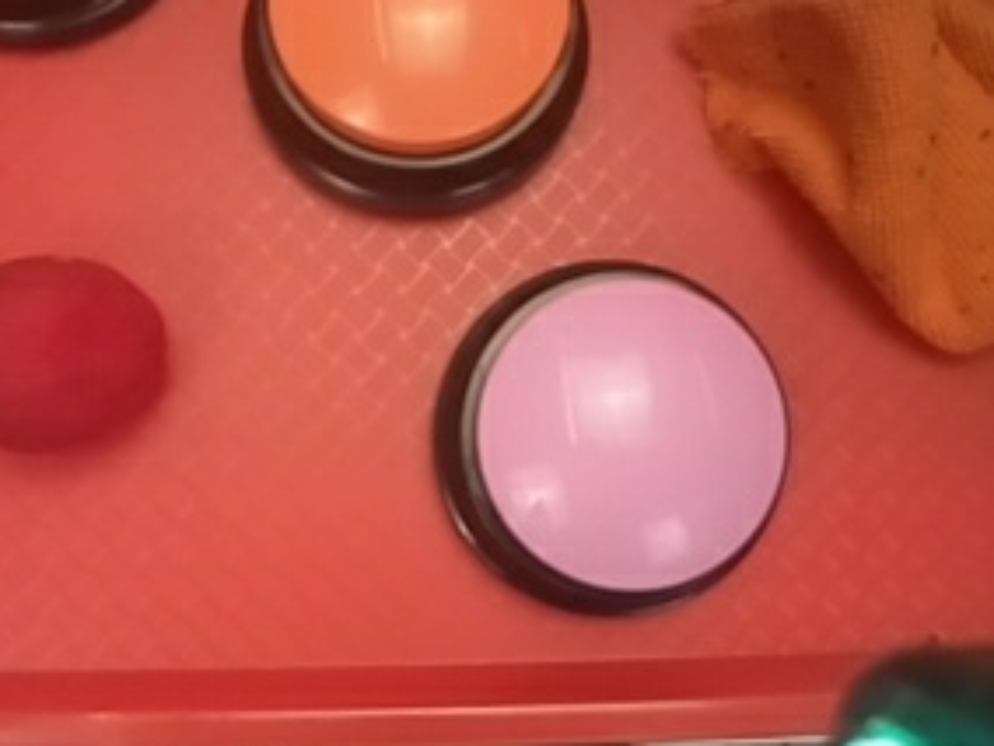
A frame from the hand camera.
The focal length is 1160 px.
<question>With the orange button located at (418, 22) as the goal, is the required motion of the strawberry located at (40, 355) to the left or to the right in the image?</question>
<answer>right</answer>
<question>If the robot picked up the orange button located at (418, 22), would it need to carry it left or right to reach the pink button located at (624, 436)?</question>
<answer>right</answer>
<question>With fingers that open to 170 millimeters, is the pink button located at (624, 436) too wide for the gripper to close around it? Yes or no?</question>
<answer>no</answer>
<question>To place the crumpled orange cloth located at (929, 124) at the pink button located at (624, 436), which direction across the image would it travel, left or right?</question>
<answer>left</answer>
